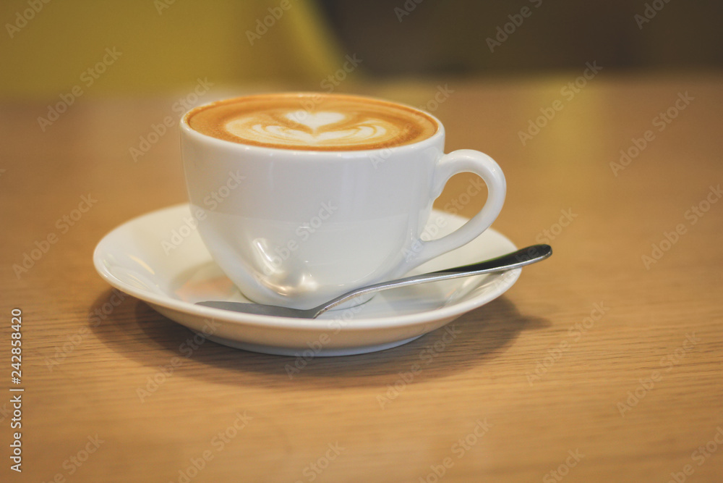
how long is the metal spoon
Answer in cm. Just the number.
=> 13.2
